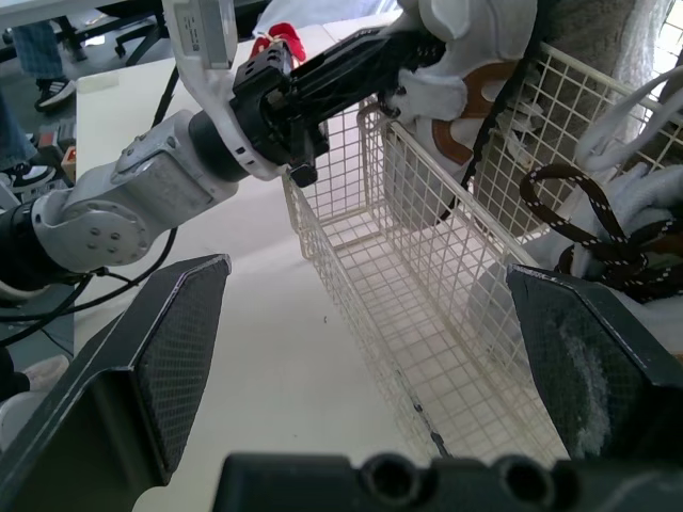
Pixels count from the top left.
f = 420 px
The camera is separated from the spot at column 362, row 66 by 8 in.
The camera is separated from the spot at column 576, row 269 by 5 in.
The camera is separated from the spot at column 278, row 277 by 14 in.
